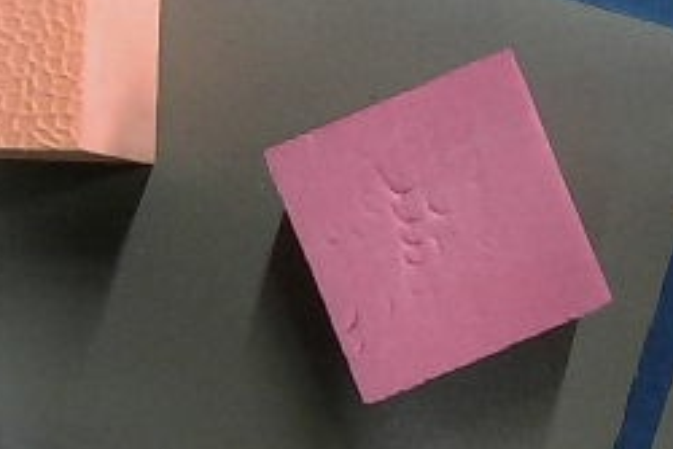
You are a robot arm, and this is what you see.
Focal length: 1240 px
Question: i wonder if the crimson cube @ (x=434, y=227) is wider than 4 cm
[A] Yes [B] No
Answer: [A] Yes

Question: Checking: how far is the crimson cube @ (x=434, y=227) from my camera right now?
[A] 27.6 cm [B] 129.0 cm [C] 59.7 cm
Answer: [A] 27.6 cm

